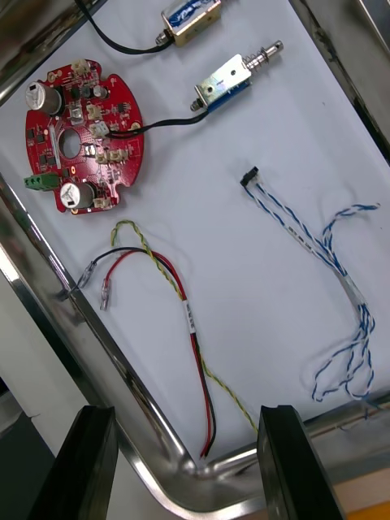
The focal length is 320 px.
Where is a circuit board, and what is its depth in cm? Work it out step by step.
Position in the image: (85, 100)
Endpoints: (82, 213), (86, 60)
Apparent size = √((86 − 82)² + (213 − 60)²) = 153 px
Real size ≈ 9.2 cm
Distance = focal length × real size / apparent size = 320 × 9.2 / 153 = 19.2 cm
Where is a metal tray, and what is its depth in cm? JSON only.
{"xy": [36, 261], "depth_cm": 22.1}
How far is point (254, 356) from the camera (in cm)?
21.6
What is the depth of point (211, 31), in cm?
18.5
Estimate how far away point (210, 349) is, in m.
0.22
